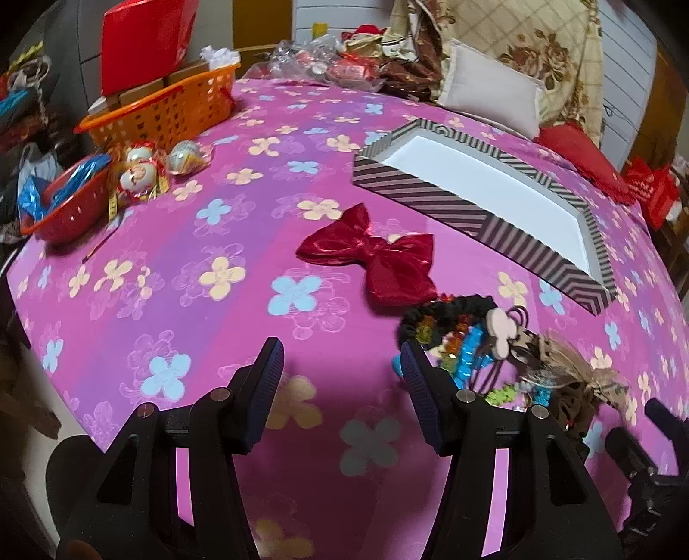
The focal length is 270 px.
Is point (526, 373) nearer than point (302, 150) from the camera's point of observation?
Yes

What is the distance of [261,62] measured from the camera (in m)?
0.71

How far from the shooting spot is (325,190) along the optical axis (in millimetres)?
274

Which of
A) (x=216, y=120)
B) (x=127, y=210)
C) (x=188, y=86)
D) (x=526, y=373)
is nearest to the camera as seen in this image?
(x=526, y=373)

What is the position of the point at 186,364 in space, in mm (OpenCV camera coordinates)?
(-104, 55, 150)

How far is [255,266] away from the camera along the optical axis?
205 millimetres

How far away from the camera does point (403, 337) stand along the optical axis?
0.16 m

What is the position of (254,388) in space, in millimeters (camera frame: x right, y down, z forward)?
(-29, 36, 82)

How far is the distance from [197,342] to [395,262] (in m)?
0.15

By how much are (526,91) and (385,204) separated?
1.02 metres

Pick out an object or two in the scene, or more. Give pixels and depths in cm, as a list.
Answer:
- red bow (379, 259): 18.6 cm

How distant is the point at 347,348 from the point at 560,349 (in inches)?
5.82

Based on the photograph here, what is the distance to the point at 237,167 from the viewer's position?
0.30 m

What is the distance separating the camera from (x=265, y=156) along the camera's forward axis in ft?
1.04

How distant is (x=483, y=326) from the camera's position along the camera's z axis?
16.5cm

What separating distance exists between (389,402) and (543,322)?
16.2 centimetres

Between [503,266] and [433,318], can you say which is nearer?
[433,318]

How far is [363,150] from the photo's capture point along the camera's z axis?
0.26m
